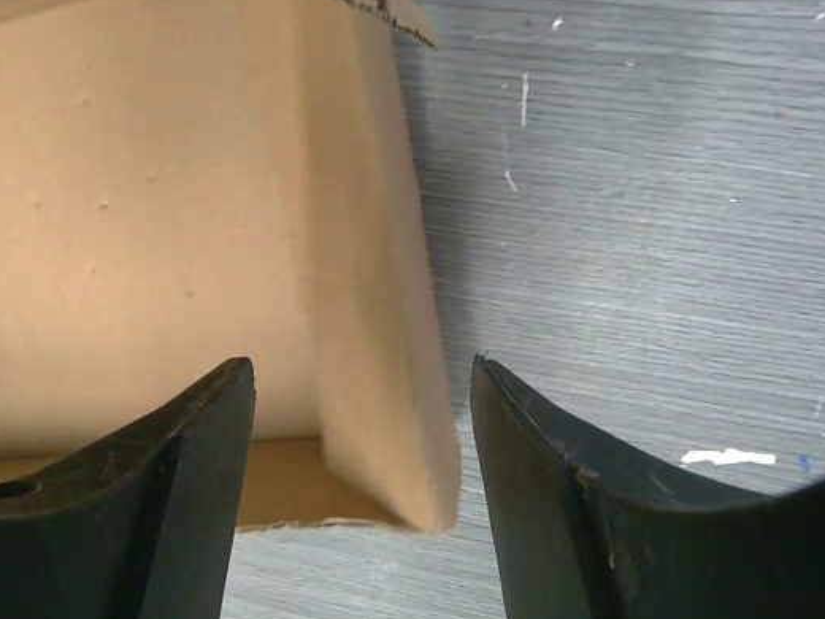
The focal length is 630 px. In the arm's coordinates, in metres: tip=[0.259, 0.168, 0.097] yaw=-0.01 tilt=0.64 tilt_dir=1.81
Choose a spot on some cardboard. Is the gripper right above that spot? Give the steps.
Cardboard: at (140, 165)
Spot straight below the gripper: (401, 284)
Gap right in the picture ≈ -0.098 m
Gap up in the picture ≈ 0.042 m
Picture right, in the arm's axes = (cos(yaw), sin(yaw)) = (cos(-0.01), sin(-0.01)) = (1.000, -0.010)
Picture up, in the arm's axes = (-sin(yaw), cos(yaw)) = (0.010, 1.000)
Move = gap right × picture right + gap up × picture up = -0.098 × (1.000, -0.010) + 0.042 × (0.010, 1.000) = (-0.098, 0.043) m
Goal = tip + move = (0.259, 0.168) + (-0.098, 0.043) = (0.161, 0.211) m
Length of the move = √((-0.098)² + 0.043²) = 0.107 m
Lined up (within 0.02 m)? 0.107 ≥ 0.02, so no
